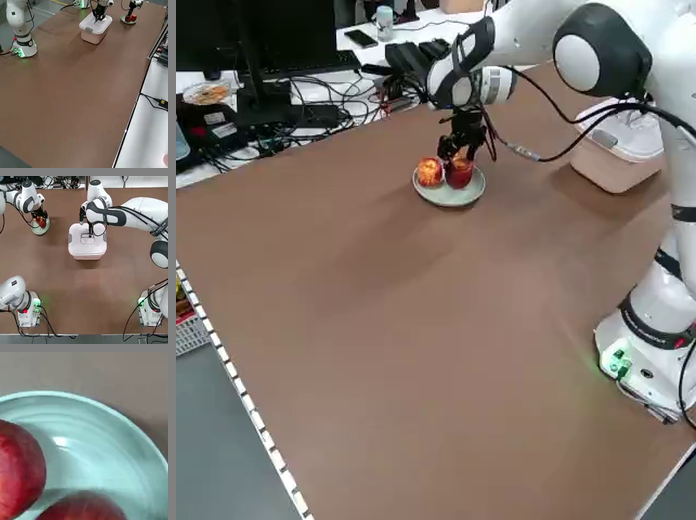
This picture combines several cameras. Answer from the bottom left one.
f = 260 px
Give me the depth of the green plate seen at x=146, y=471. The image puts the green plate seen at x=146, y=471 at a depth of 180 mm.
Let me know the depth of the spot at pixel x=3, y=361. Relative to the camera, the spot at pixel x=3, y=361 sits at a depth of 206 mm.
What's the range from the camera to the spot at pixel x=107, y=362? The z-distance from the camera to the spot at pixel x=107, y=362 is 196 mm.
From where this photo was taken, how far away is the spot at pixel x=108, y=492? Measured from the camera, the spot at pixel x=108, y=492 is 189 mm away.
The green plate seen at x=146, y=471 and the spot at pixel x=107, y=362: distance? From the green plate seen at x=146, y=471 to the spot at pixel x=107, y=362 it is 85 mm.
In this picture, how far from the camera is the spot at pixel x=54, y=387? The distance between the lens and the spot at pixel x=54, y=387 is 202 mm.
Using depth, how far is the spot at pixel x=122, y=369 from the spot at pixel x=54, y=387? The direct distance between the spot at pixel x=122, y=369 and the spot at pixel x=54, y=387 works out to 53 mm.
